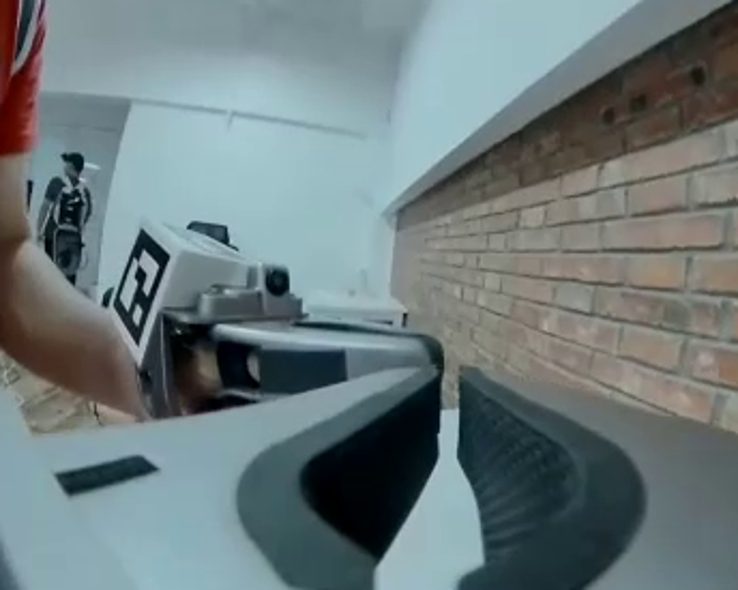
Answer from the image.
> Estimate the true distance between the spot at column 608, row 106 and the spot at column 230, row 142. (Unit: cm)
approximately 312.1 cm
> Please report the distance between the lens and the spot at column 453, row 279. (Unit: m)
approximately 1.314 m
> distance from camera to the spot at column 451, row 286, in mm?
approximately 1338 mm
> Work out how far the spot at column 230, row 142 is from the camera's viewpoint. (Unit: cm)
approximately 278.5 cm
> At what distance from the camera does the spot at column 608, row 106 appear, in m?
approximately 0.435 m
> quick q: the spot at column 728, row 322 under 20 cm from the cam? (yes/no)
no
